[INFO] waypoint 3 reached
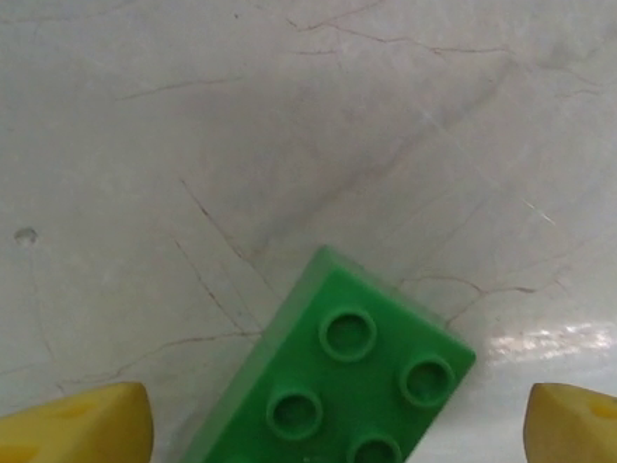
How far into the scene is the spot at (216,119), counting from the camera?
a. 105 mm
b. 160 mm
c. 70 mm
a. 105 mm
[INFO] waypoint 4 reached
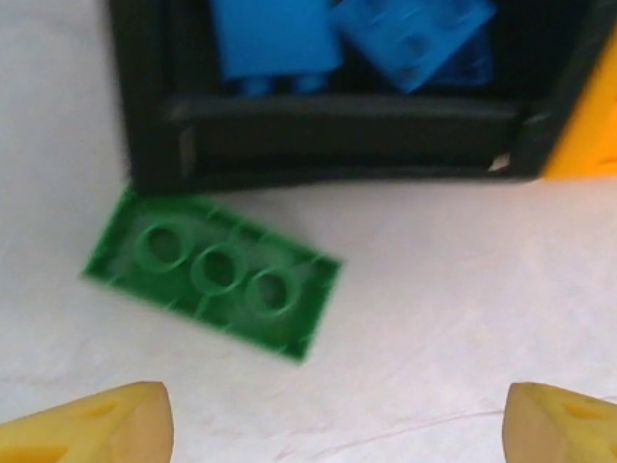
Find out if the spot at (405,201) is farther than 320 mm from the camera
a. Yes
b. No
b. No
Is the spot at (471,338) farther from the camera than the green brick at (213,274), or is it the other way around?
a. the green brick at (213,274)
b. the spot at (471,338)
b. the spot at (471,338)
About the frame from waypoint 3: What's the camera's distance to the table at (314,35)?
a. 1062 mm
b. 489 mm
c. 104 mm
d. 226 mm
c. 104 mm
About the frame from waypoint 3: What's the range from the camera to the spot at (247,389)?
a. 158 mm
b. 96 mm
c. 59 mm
b. 96 mm
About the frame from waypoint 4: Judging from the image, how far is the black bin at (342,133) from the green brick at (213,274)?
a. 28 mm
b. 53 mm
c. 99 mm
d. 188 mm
b. 53 mm
